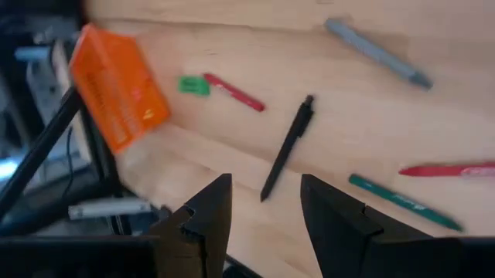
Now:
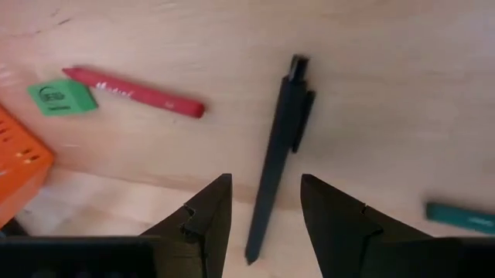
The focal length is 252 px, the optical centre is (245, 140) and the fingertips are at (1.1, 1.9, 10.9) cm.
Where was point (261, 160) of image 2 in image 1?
[282, 139]
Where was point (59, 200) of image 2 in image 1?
[155, 142]
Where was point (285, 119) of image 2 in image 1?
[298, 120]
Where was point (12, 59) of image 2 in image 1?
[175, 62]
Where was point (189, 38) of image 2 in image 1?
[267, 76]
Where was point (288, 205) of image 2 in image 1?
[292, 166]
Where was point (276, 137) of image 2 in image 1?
[293, 129]
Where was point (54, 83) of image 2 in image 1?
[193, 78]
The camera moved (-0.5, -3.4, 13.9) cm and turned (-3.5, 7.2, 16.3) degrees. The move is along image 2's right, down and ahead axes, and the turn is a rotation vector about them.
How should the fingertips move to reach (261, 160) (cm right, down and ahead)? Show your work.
Match in image 1: (282, 139)
Lens distortion: small
Without the rotation = (282, 139) rotated by (3.5, -7.2, -16.3) degrees = (247, 118)
Disparity in y = 118 − 160 = -42 px
Pixels from centre = 118 − 140 = -22 px
Depth = (focal length × move down − pixels from centre × move ahead) / disparity = (252 × (-3.4) − (-22) × 13.9) / (-42) = (-856.8 − (-305.8)) / (-42) = -551 / (-42) = 13.1 cm
Right of the camera = (x − centre x) × depth / focal length = (261 − 245) × 13.1 / 252 = 0.8 cm
Down from the camera = (y − centre y) × depth / focal length = (160 − 140) × 13.1 / 252 = 1.0 cm
From the fingertips = (right, down, depth) − fingertips = (0.8, 1.0, 13.1) − (1.1, 1.9, 10.9) = (-0.3, -0.9, 2.2) cm
If I closed now, would that point be between the fingertips? no
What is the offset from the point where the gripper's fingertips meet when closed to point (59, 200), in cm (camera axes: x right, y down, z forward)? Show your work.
Match in image 1: (155, 142)
Lens distortion: small
Without the rotation = (155, 142) rotated by (3.5, -7.2, -16.3) degrees = (120, 158)
Disparity in x = 120 − 59 = 61 px
Pixels from centre = 120 − 245 = -125 px
Depth = (focal length × move right − pixels from centre × move ahead) / disparity = (252 × (-0.5) − (-125) × 13.9) / 61 = (-126 − (-1737.5)) / 61 = 1611.5 / 61 = 26.4 cm
Right of the camera ≈ -19.8 cm
Down from the camera ≈ 6.3 cm
From the fingertips = (right, down, depth) − fingertips = (-19.8, 6.3, 26.4) − (1.1, 1.9, 10.9) = (-20.9, 4.4, 15.5) cm
If I closed now, would that point be between the fingertips? no
